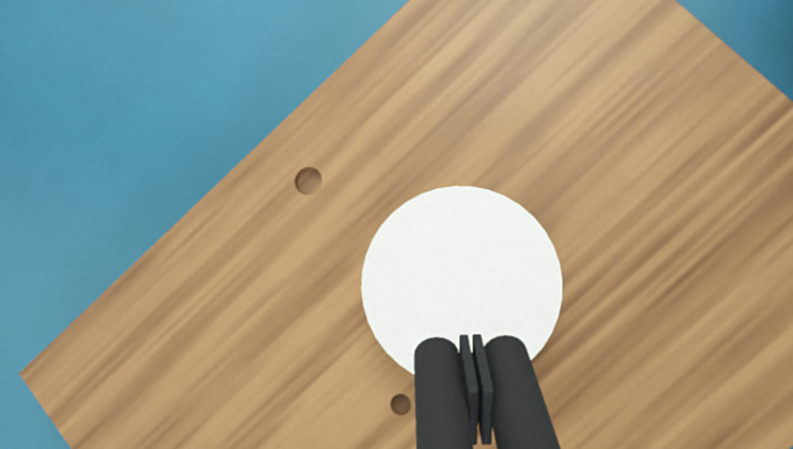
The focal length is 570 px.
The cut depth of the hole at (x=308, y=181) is 3 mm.
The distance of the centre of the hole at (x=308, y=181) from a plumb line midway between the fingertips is 65 mm.
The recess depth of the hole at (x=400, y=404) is 5 mm.
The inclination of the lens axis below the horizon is 79°.
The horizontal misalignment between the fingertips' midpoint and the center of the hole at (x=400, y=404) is 29 mm.
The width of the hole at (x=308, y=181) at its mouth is 9 mm.
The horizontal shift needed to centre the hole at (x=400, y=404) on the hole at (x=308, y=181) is 69 mm.
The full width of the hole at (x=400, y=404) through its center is 6 mm.
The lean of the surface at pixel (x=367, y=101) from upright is 90°.
